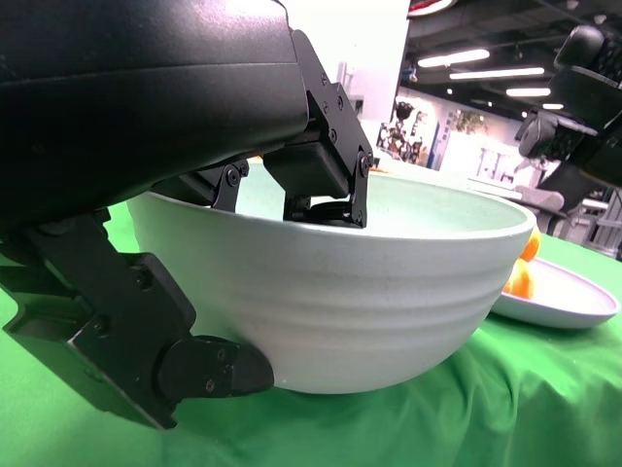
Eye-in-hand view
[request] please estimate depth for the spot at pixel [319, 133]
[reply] 9.9 cm
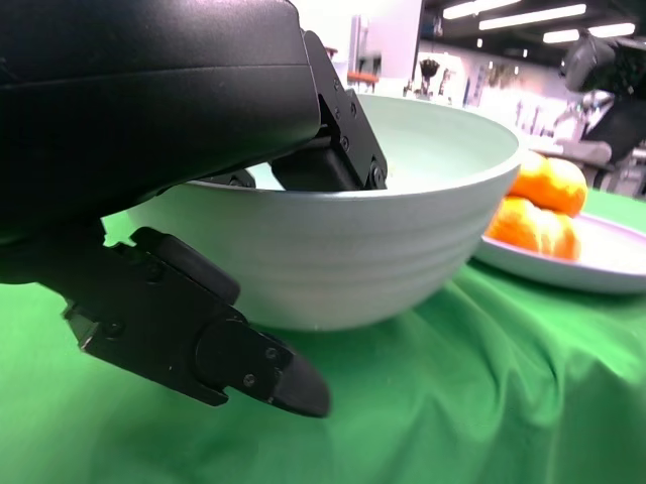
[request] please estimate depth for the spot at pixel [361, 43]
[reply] 150.8 cm
